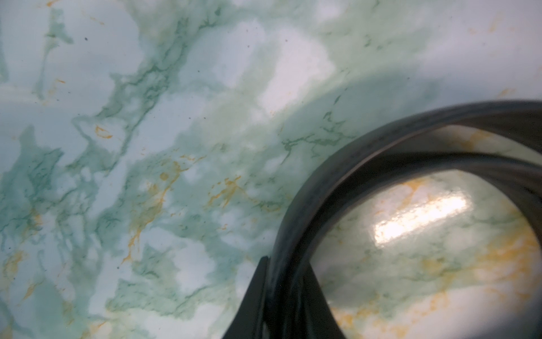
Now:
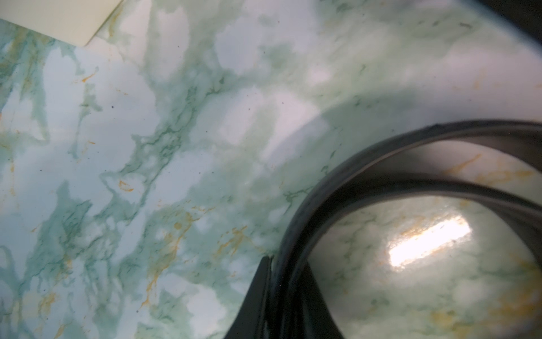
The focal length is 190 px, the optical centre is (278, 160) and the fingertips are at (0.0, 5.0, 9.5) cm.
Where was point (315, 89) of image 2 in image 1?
[323, 26]
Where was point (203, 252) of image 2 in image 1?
[192, 204]
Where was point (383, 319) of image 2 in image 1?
[375, 267]
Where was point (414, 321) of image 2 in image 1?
[404, 269]
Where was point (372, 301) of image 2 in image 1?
[366, 251]
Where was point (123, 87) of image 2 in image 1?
[99, 14]
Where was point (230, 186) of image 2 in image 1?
[223, 133]
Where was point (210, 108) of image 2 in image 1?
[203, 44]
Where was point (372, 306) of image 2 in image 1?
[365, 256]
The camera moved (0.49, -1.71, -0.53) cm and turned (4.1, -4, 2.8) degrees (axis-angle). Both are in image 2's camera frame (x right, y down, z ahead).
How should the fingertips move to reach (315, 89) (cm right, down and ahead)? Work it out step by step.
In image 1: (323, 26)
Lens distortion: small
With the camera's turn undone = (323, 26) rotated by (-4.1, 4, -2.8) degrees = (329, 41)
Shift in y = 41 - 89 = -48 px
Pixels from centre = 41 - 160 = -119 px
Depth = (focal length · move down - pixels from centre · move ahead) / shift = (190 · (-1.71) - (-119) · (-0.53)) / (-48) = (-324.9 - 63.07) / (-48) = -387.97 / (-48) = 8.1 cm
Right of the camera ≈ 1.6 cm
Down from the camera ≈ -2.8 cm
Offset = (right, down, depth) - fingertips = (1.6, -2.8, 8.1) - (0.0, 5.0, 9.5) = (1.6, -7.8, -1.4) cm
Between the fingers? no
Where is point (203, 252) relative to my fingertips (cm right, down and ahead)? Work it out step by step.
In image 1: (192, 204)
Lens distortion: small, but non-square pixels can throw off triangulation
Depth by eye ≈ 10.6 cm
Right of the camera ≈ -4.2 cm
Down from the camera ≈ 4.8 cm
Offset = (right, down, depth) - fingertips = (-4.2, 4.8, 10.6) - (0.0, 5.0, 9.5) = (-4.2, -0.2, 1.1) cm
Between the fingers? maybe
